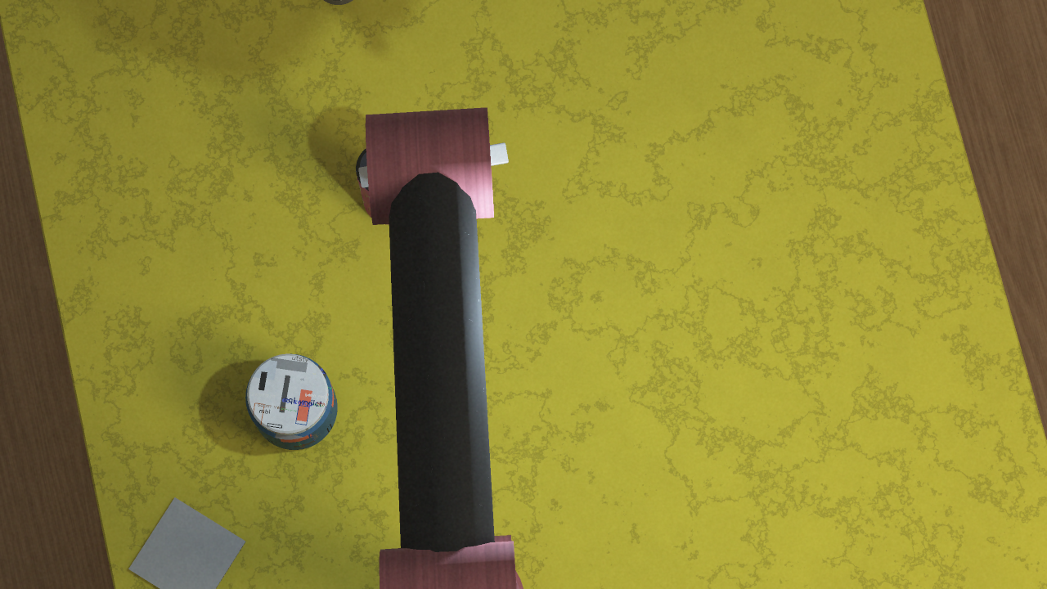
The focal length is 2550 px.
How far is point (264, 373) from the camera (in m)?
2.498
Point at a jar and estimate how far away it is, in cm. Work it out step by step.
Position in the image: (291, 402)
Opposite edges: (269, 358), (313, 444)
Apparent size = √((313 − 269)² + (444 − 358)²) = 97 px
True size ≈ 10.0 cm
Distance = focal length × true size / apparent size = 2550 × 10.0 / 97 = 262.9 cm
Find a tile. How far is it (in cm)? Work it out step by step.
Position in the image: (186, 550)
Opposite edges: (152, 533), (222, 577)
Apparent size = √((222 − 152)² + (577 − 533)²) = 83 px
True size ≈ 8.4 cm
Distance = focal length × true size / apparent size = 2550 × 8.4 / 83 = 258.1 cm
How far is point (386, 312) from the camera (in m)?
2.607
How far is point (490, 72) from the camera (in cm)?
266.0
